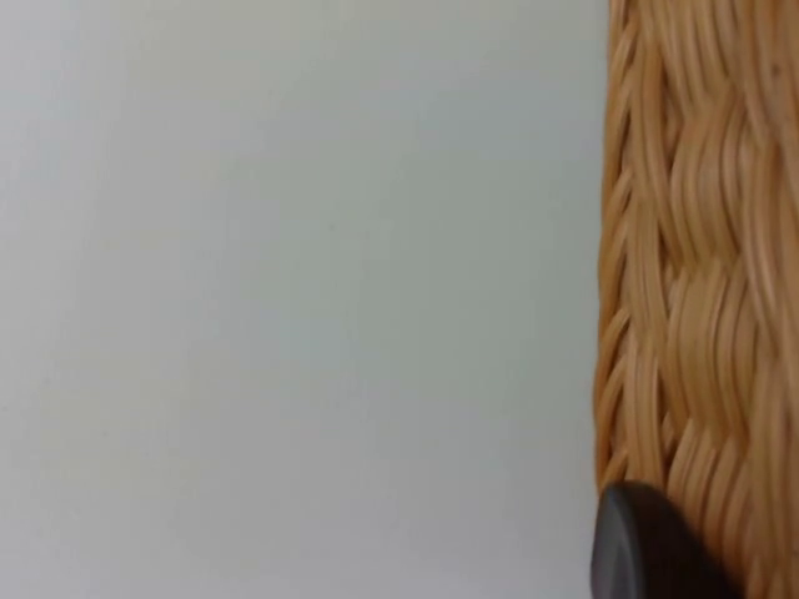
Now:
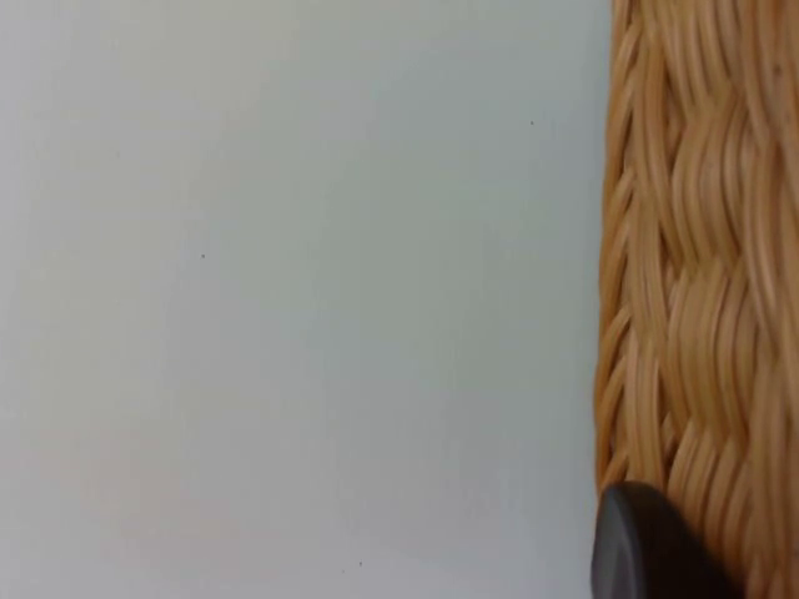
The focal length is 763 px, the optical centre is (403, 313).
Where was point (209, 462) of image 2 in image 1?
[315, 433]
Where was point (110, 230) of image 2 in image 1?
[231, 197]
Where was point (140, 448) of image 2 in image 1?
[250, 415]
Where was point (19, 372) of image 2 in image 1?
[140, 333]
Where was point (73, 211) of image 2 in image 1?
[197, 176]
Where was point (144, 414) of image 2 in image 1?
[255, 382]
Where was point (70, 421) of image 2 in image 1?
[186, 383]
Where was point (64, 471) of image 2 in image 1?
[178, 432]
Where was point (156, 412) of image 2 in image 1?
[267, 380]
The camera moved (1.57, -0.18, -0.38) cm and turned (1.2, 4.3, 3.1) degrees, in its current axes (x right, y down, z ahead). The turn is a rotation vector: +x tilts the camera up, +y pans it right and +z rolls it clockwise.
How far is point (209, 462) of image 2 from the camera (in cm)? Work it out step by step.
Match in image 1: (315, 433)
Lens distortion: small
Without the rotation = (315, 433) rotated by (-1.2, -4.3, -3.1) degrees = (263, 457)
Parallax in x = 263 - 209 = 54 px
Pixels from centre = 263 - 403 = -140 px
Depth = (focal length * move right - pixels from centre * move ahead) / parallax = (763 * 1.57 - (-140) * (-0.38)) / 54 = (1197.91 - 53.2) / 54 = 1144.71 / 54 = 21.2 cm
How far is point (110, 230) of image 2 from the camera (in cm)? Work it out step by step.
Match in image 1: (231, 197)
Lens distortion: small
Without the rotation = (231, 197) rotated by (-1.2, -4.3, -3.1) degrees = (165, 222)
Parallax in x = 165 - 110 = 55 px
Pixels from centre = 165 - 403 = -238 px
Depth = (focal length * move right - pixels from centre * move ahead) / parallax = (763 * 1.57 - (-238) * (-0.38)) / 55 = (1197.91 - 90.44) / 55 = 1107.47 / 55 = 20.1 cm
